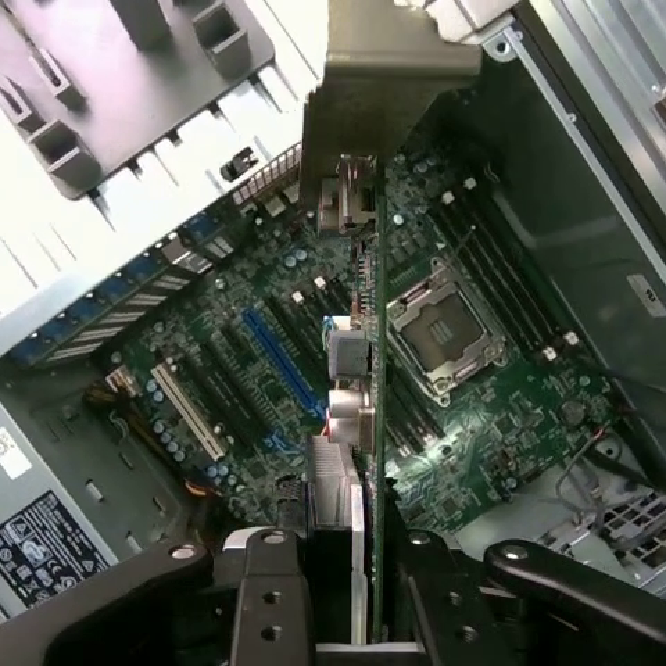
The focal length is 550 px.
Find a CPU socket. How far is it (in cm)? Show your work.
Position in the image: (446, 336)
Edges: (408, 291), (475, 373)
Apparent span = sqrt((475 - 408)^2 + (373 - 291)^2) = 106 px
Physical span: about 8.3 cm
Distance from the camera = focal length * physical span / apparent span = 550 * 8.3 / 106 = 43.1 cm
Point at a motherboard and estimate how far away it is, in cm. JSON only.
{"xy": [491, 401], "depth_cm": 43.6}
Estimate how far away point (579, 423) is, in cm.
43.8
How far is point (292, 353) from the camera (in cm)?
43.0
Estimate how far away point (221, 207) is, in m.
0.320
